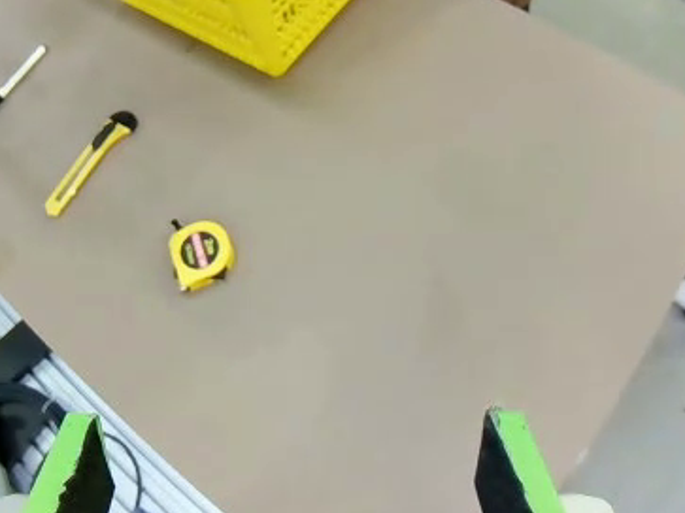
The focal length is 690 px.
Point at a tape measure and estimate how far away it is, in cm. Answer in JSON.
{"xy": [200, 246], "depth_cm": 64.9}
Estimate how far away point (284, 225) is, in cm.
66.3
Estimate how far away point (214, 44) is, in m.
0.756
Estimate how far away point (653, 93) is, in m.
0.637
